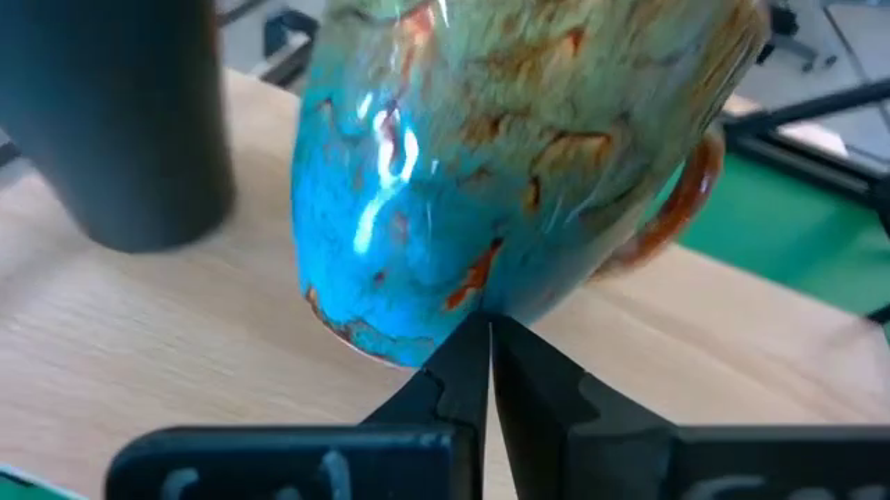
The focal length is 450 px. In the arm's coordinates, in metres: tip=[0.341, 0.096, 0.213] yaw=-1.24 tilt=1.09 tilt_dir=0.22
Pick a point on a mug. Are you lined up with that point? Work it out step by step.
Mug: at (505, 117)
Where the gripper would land if lowered straight down: (490, 333)
Error right in the image ≈ -0.011 m (measured in the arm's xy plane; from this camera angle, the point appears right of the landing spot)
Error up in the image ≈ 0.012 m
Image right, in the arm's axes = (cos(yaw), sin(yaw)) = (cos(-1.24), sin(-1.24)) = (0.325, -0.946)
Image up, in the arm's axes = (-sin(yaw), cos(yaw)) = (0.946, 0.325)
Move = error right × image right + error up × image up = -0.011 × (0.325, -0.946) + 0.012 × (0.946, 0.325) = (0.008, 0.014) m
New position = tip + move = (0.341, 0.096) + (0.008, 0.014) = (0.349, 0.110) m
Length of the move = √(0.008² + 0.014²) = 0.016 m
Lined up (within 0.02 m)? 0.016 < 0.02, so yes
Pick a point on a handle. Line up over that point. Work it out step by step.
Handle: at (702, 168)
Where the gripper would land if lowered straight down: (490, 333)
Error right in the image ≈ 0.051 m
Error up in the image ≈ 0.037 m
Image right, in the arm's axes = (cos(yaw), sin(yaw)) = (cos(-1.24), sin(-1.24)) = (0.325, -0.946)
Image up, in the arm's axes = (-sin(yaw), cos(yaw)) = (0.946, 0.325)
Move = error right × image right + error up × image up = 0.051 × (0.325, -0.946) + 0.037 × (0.946, 0.325) = (0.052, -0.036) m
New position = tip + move = (0.341, 0.096) + (0.052, -0.036) = (0.393, 0.060) m
Length of the move = √(0.052² + (-0.036)²) = 0.063 m
Lined up to begin with (within 0.02 m)? 0.063 ≥ 0.02, so no
